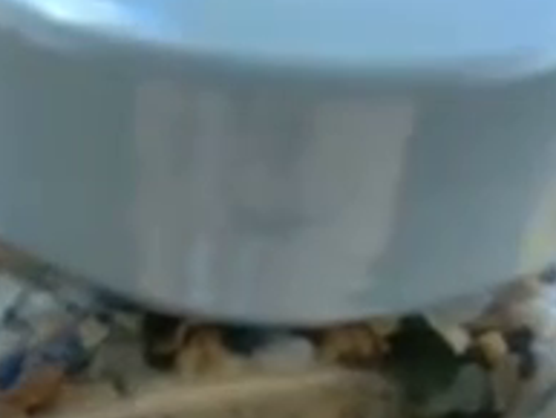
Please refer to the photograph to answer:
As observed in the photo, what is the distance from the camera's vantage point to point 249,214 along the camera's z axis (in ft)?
0.139

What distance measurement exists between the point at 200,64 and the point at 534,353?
29 millimetres

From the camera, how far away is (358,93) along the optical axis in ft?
0.123

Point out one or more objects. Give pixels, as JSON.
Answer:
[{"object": "clear seasoning jar", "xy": [234, 390]}]

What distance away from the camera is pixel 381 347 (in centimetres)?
5.2

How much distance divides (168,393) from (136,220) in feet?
0.037

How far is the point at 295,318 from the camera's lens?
48 mm

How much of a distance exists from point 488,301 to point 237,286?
1.5 cm

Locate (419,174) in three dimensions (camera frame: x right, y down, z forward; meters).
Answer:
(0.006, -0.001, 0.041)

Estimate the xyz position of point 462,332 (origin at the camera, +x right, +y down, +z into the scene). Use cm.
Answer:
(1.0, 0.7, 5.4)

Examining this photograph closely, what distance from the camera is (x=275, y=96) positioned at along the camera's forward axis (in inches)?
1.47

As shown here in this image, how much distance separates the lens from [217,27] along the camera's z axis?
0.036m

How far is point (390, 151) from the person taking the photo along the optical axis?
0.040 meters

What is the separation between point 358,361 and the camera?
0.052 metres
